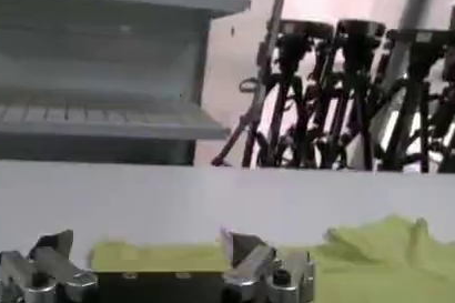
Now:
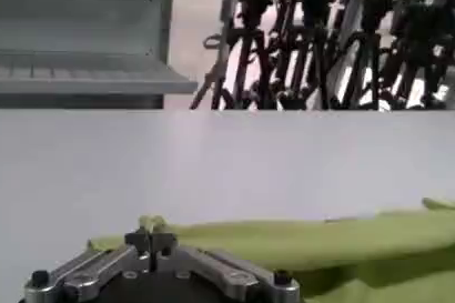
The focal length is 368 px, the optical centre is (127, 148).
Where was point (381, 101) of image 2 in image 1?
[430, 153]
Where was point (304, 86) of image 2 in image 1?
[345, 132]
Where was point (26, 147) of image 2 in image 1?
[51, 207]
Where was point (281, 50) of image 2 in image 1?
[318, 98]
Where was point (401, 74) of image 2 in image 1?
[453, 126]
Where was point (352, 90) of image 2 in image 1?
[398, 137]
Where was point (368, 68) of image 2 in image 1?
[417, 114]
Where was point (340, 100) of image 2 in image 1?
[384, 147]
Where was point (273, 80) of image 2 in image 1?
[311, 126]
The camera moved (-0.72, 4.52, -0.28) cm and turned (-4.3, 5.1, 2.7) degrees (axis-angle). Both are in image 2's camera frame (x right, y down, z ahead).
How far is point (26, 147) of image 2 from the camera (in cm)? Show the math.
Match in image 1: (51, 207)
Lens distortion: small
Without the rotation = (51, 207) rotated by (4.3, -5.1, -2.7) degrees = (19, 184)
Disparity in y = 184 - 147 = 37 px
Pixels from centre = 184 - 148 = 36 px
Depth = (focal length * move down - pixels from centre * move ahead) / disparity = (368 * 4.52 - 36 * (-0.28)) / 37 = (1663.36 - (-10.08)) / 37 = 1673.44 / 37 = 45.2 cm
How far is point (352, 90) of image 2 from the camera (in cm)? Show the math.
Match in image 1: (398, 137)
Lens distortion: small
Without the rotation = (398, 137) rotated by (4.3, -5.1, -2.7) degrees = (351, 99)
Disparity in y = 99 - 90 = 9 px, too small to triangulate
Estimated depth ≈ 146.1 cm
